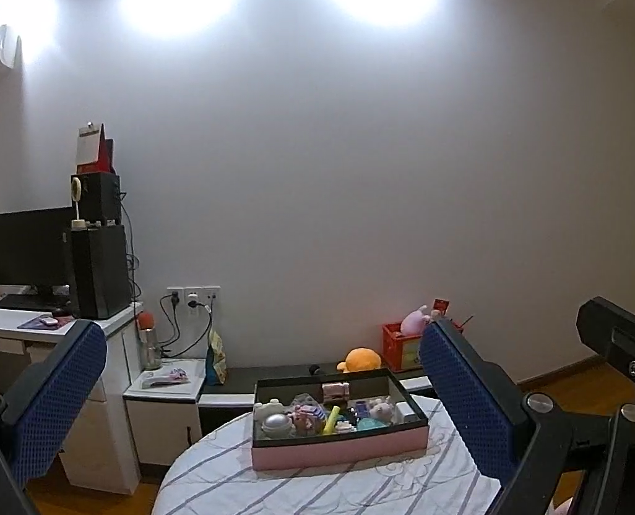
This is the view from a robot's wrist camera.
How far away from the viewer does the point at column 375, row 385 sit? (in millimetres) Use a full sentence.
In this image, the depth of the point at column 375, row 385 is roughly 763 mm.
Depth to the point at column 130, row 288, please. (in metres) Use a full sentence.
Seen from the camera, the point at column 130, row 288 lies at a depth of 1.540 m.
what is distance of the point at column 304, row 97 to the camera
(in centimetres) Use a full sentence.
Seen from the camera, the point at column 304, row 97 lies at a depth of 160.6 cm.
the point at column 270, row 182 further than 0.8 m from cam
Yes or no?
Yes
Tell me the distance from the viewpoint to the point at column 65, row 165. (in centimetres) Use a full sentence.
In this image, the depth of the point at column 65, row 165 is roughly 150.6 cm.
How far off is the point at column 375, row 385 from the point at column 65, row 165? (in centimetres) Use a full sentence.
The estimated distance from the point at column 375, row 385 to the point at column 65, row 165 is 167.5 cm.
